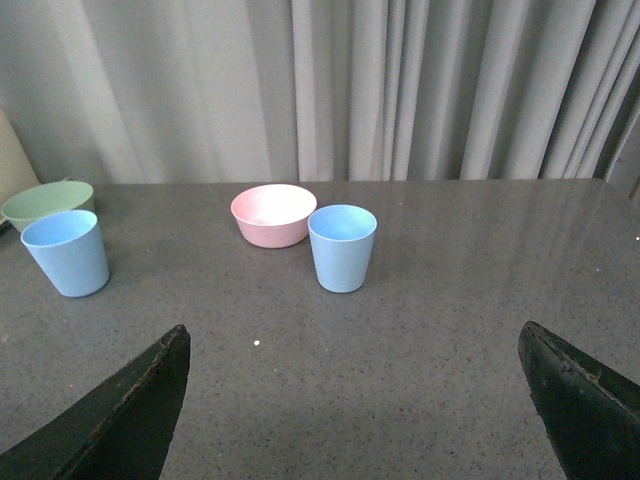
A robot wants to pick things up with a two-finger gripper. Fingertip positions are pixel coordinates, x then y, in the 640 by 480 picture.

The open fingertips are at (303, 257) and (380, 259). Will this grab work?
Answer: Yes

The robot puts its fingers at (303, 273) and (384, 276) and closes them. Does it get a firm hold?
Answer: No

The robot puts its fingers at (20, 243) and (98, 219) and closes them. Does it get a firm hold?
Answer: No

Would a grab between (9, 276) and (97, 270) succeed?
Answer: No

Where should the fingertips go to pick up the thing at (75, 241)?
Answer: [[24, 263], [109, 235]]

